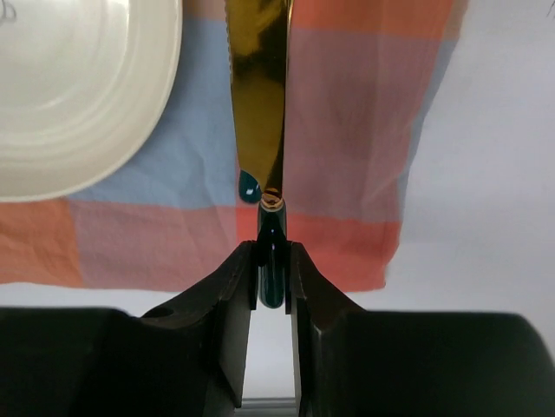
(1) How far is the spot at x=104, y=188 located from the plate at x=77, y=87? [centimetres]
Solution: 5.8 cm
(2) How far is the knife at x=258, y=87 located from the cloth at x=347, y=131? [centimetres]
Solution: 7.8 cm
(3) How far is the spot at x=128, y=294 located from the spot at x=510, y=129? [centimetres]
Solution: 27.8 cm
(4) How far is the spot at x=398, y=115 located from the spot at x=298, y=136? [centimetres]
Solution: 5.4 cm
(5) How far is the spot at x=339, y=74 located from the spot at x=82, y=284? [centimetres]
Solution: 21.8 cm
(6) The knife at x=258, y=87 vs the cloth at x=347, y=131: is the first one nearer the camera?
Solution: yes
